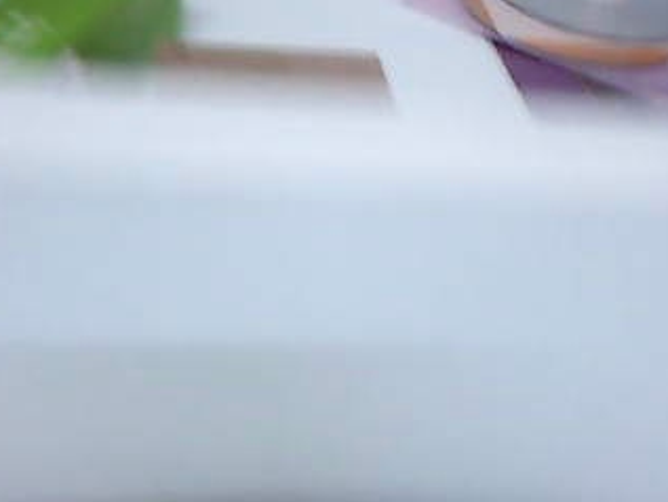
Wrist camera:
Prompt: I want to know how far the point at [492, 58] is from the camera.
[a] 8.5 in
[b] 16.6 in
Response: b

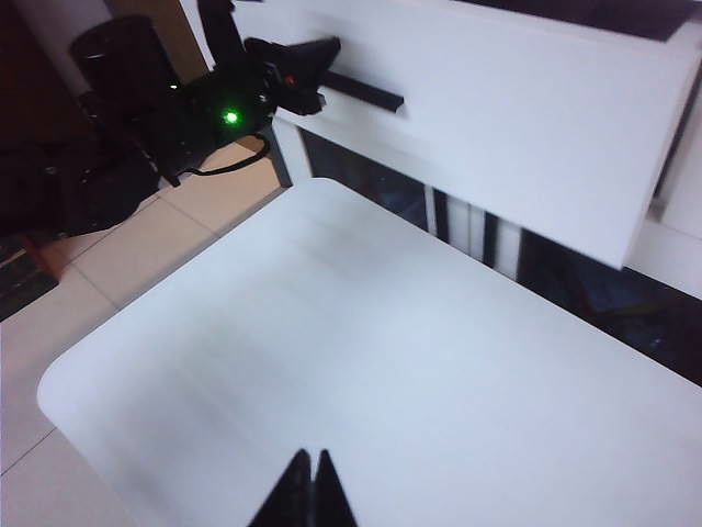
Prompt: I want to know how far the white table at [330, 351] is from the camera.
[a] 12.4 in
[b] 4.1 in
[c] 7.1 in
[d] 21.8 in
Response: d

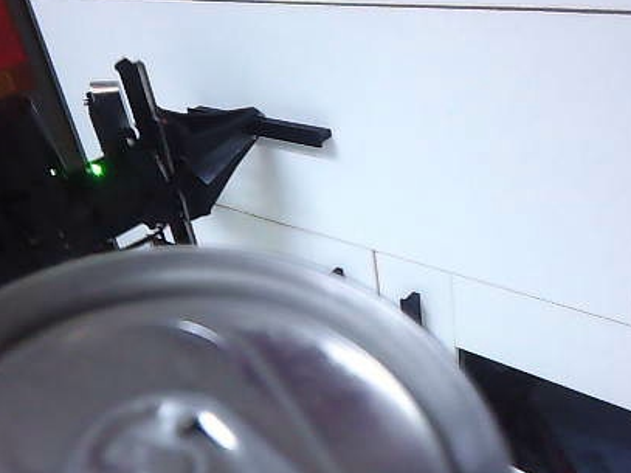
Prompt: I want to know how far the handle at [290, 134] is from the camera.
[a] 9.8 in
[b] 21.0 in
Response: b

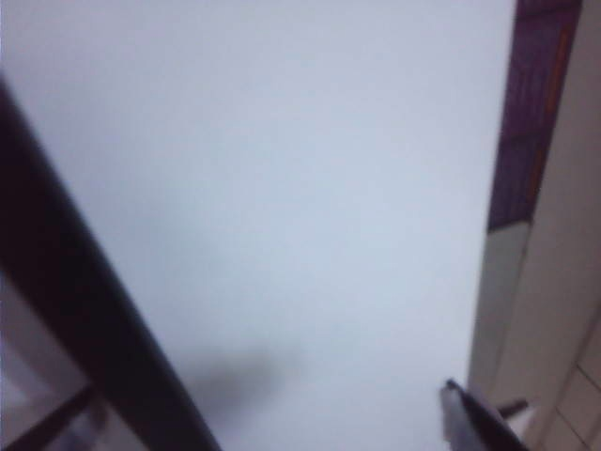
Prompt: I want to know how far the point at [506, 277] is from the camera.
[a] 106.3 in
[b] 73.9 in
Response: b

